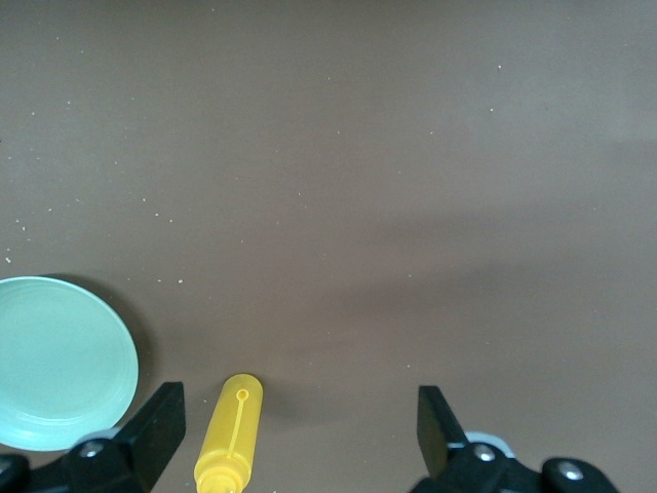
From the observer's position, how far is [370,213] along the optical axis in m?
0.45

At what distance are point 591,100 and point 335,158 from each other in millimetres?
302

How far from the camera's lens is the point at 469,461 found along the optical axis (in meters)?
0.10

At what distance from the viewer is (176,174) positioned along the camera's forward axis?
419 mm

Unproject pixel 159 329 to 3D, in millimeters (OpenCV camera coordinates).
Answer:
(-194, 92, 448)

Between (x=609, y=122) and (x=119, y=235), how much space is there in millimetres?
566

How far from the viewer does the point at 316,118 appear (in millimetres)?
423

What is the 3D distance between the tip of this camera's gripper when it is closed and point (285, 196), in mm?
297

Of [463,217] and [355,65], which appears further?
[463,217]

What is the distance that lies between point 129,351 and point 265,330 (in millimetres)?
148

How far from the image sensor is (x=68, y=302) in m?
0.42

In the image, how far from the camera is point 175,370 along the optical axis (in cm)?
45.9

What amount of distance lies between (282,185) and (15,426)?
39.8 centimetres

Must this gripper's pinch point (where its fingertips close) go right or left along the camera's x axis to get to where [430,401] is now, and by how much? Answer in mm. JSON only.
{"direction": "right", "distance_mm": 44}

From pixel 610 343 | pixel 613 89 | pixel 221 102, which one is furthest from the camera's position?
pixel 610 343

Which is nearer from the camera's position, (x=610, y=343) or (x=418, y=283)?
(x=418, y=283)

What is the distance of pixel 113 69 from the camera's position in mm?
396

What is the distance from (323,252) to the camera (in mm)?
449

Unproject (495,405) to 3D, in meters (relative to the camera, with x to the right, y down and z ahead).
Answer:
(0.211, 0.202, 0.507)

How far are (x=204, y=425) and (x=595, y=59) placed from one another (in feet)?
2.03

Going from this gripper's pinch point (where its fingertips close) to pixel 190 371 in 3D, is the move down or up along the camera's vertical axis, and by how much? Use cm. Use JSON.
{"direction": "down", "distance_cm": 8.3}

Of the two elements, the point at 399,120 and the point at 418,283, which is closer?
the point at 399,120

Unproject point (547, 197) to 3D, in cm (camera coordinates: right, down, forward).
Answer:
(25.5, -6.0, 46.4)

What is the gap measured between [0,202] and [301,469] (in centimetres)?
45.6

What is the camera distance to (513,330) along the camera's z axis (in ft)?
1.61

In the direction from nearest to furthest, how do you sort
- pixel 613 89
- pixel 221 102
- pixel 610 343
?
pixel 221 102, pixel 613 89, pixel 610 343

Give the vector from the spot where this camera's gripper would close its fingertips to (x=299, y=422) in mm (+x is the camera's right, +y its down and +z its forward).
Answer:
(-28, 154, 322)
